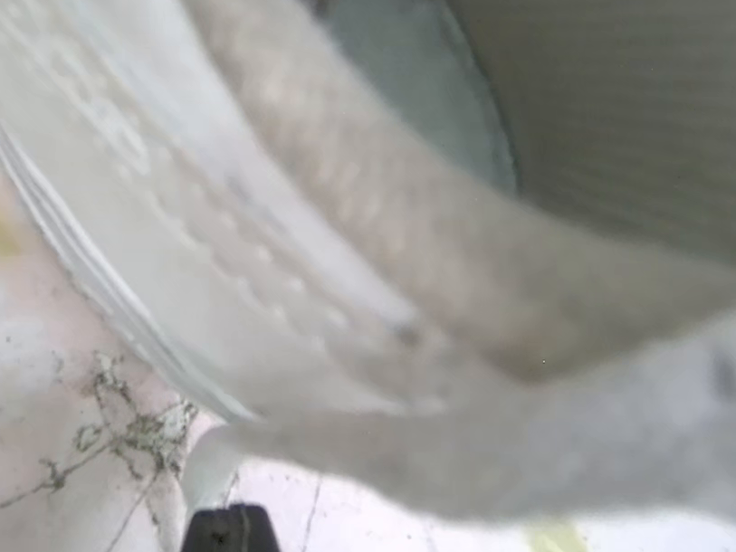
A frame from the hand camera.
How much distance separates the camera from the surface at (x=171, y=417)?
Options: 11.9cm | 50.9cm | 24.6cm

11.9cm

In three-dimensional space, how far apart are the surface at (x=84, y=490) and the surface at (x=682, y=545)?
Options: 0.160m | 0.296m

0.160m

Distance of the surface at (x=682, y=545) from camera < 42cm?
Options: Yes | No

Yes

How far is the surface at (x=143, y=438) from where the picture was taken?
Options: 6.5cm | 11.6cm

11.6cm

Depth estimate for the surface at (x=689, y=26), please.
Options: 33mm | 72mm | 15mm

72mm

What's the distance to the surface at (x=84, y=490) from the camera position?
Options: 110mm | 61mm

110mm

